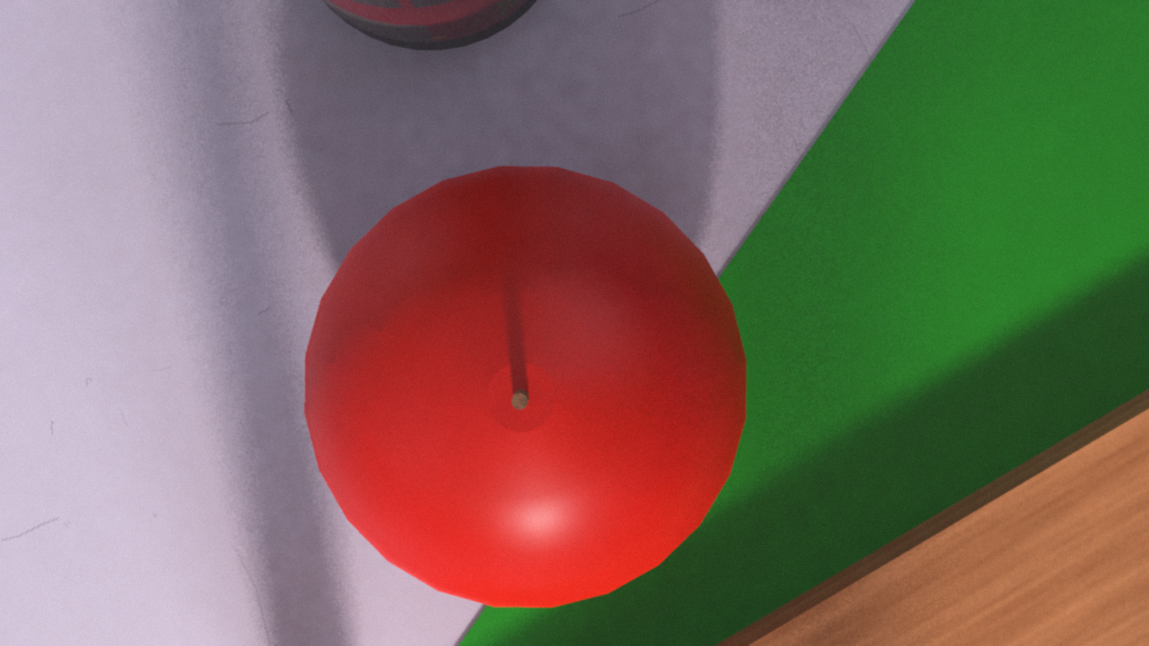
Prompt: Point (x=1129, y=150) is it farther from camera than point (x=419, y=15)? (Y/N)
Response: Y

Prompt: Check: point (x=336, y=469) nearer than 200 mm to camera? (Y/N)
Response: N

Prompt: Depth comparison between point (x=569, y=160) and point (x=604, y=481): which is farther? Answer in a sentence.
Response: I think point (x=569, y=160).

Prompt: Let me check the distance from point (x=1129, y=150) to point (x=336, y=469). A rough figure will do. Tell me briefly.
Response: Somewhere around 163 mm.

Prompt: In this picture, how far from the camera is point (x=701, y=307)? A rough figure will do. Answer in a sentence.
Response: I'd estimate 356 mm.

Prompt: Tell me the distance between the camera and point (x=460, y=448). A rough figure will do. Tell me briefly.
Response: Maybe 342 mm.

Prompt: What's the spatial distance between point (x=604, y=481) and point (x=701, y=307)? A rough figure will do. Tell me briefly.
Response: Roughly 34 mm in a straight line.

